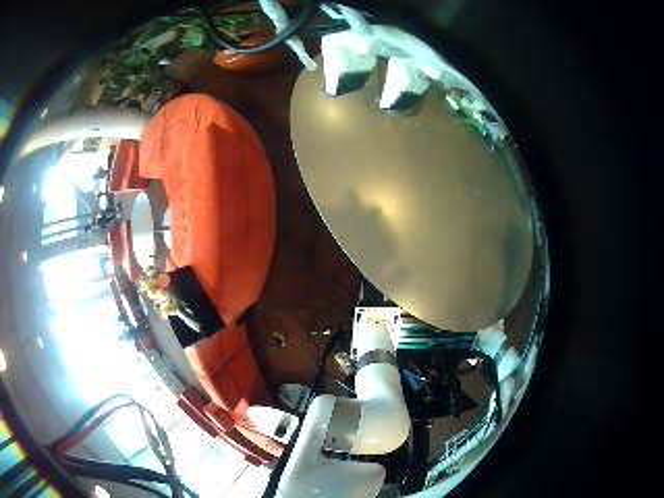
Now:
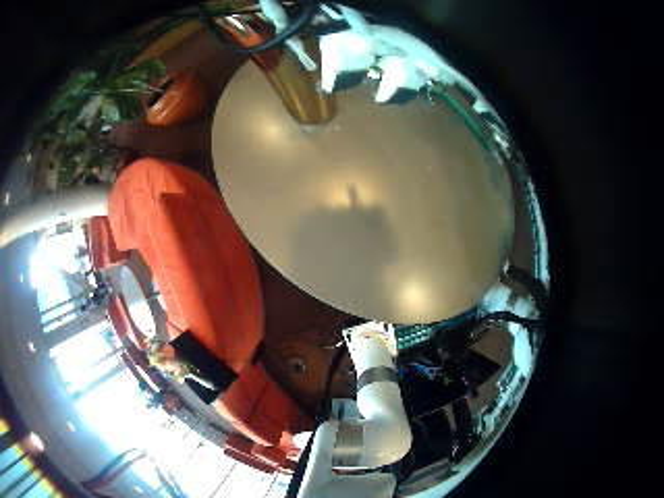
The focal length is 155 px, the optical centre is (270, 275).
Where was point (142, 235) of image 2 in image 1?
[171, 165]
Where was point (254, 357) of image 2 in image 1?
[240, 318]
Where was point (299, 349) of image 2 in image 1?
[285, 325]
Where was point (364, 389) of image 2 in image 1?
[365, 368]
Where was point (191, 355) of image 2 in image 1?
[186, 292]
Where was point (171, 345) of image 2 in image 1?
[168, 276]
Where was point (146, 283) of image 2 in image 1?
[158, 215]
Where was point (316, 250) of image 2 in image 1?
[367, 212]
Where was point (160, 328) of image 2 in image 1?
[159, 263]
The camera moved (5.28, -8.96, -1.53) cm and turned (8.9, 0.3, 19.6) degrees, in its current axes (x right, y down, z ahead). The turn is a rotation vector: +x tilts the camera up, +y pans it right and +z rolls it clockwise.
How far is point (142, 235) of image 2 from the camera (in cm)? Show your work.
Same point in image 1: (171, 165)
Lens distortion: too large to triangulate
Depth by eye ≈ 108.7 cm
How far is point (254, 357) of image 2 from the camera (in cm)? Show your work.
Same point in image 1: (240, 318)
Lens distortion: small
With the camera's turn undone = (240, 318) rotated by (-8.9, -0.3, -19.6) degrees = (259, 353)
Parallax in x = 259 - 254 = 5 px, too small to triangulate
Depth by eye ≈ 134.6 cm
